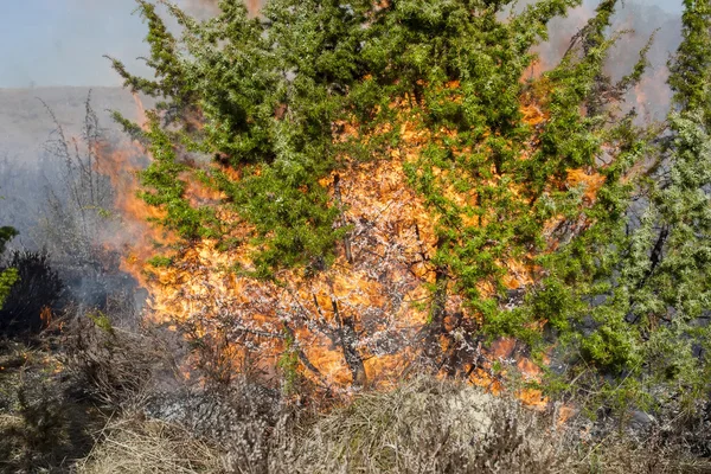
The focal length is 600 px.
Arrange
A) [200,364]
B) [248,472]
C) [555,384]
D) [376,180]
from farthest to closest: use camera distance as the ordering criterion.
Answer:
[376,180]
[555,384]
[200,364]
[248,472]

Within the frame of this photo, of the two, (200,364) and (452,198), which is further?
(452,198)

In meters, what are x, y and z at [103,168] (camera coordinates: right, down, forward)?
(-13.98, -3.78, 33.34)

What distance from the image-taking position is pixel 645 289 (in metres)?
11.2

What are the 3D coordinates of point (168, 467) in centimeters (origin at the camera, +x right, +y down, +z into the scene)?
(-204, 252, 657)

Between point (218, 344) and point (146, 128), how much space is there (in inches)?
448

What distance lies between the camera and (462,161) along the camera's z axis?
11.7m

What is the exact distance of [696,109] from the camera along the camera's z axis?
1095 cm

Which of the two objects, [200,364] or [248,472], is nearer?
[248,472]

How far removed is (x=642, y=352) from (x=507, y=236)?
3.34 metres

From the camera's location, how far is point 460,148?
39.5ft

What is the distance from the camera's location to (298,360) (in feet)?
38.6

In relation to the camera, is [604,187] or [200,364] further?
[604,187]

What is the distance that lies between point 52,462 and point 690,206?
1083cm

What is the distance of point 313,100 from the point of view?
12398 millimetres

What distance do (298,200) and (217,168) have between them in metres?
2.22

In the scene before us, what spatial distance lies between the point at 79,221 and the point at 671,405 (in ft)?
96.6

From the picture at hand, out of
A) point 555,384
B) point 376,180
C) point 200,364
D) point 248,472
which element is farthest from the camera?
point 376,180

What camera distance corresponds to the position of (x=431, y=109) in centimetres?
1198

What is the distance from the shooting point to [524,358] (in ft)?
47.8

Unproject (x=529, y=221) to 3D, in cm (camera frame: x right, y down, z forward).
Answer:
(326, -30, 1129)

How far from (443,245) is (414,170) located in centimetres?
159

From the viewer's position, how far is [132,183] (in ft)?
90.4
